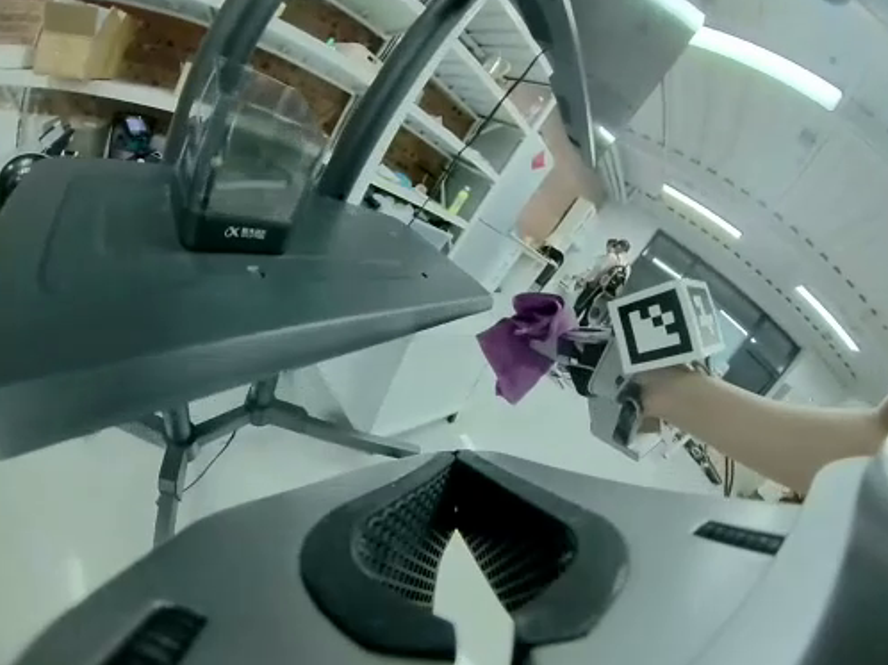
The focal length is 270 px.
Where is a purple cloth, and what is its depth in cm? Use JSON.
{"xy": [544, 318], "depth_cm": 28.5}
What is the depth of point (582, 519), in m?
0.06
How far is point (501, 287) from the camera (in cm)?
336.2
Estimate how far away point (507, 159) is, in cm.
180.7
